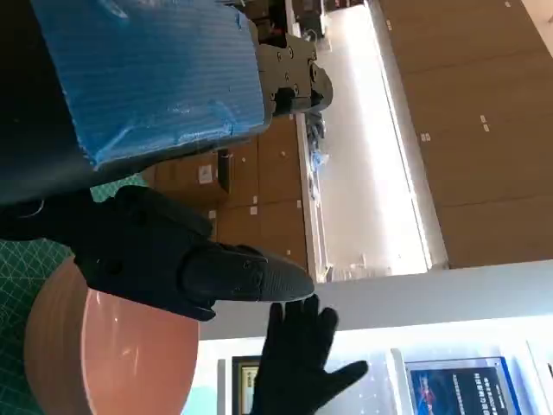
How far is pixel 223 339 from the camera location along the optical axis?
3.458ft

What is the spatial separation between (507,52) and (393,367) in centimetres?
203.7

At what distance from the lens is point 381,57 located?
2399mm

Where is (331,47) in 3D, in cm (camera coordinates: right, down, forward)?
(44.4, -128.8, 267.2)

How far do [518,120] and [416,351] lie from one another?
1.50 meters

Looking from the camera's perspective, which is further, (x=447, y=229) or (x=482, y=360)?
(x=447, y=229)

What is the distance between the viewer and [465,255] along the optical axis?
1.60 meters

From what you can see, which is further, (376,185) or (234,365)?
(376,185)

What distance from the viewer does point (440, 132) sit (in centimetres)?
190.9

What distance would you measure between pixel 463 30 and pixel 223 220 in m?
1.97

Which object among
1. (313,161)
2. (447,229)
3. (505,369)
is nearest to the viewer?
(505,369)

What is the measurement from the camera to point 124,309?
13.42 inches

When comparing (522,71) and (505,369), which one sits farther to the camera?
(522,71)

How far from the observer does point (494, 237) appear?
5.257 feet

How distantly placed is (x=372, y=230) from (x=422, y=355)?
1.02 meters

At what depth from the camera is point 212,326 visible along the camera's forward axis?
3.525 feet

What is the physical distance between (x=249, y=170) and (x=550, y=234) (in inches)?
62.16

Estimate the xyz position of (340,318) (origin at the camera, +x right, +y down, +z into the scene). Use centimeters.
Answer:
(19.9, 33.1, 103.0)

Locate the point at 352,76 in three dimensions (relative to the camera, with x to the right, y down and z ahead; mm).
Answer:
(569, -988, 2507)

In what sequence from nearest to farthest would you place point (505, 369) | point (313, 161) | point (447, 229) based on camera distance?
point (505, 369), point (447, 229), point (313, 161)

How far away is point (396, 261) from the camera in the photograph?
6.224 feet

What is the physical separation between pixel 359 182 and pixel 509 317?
4.309ft

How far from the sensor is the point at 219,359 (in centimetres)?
118.9
